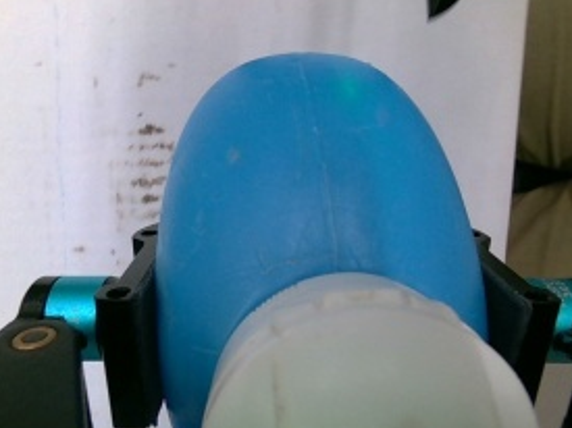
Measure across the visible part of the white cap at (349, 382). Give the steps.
True size ≈ 4.0 cm
Edges: (215, 382), (516, 382)
Apparent size = 516 - 215 = 301 px
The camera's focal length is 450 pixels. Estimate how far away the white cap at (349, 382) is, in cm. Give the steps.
Depth = focal length × true size / apparent size = 450 × 4.0 / 301 = 6.0 cm
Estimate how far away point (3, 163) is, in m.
0.30
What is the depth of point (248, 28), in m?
0.29
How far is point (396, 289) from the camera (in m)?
0.07
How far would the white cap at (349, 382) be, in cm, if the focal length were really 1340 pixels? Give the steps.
Depth = focal length × true size / apparent size = 1340 × 4.0 / 301 = 17.8 cm
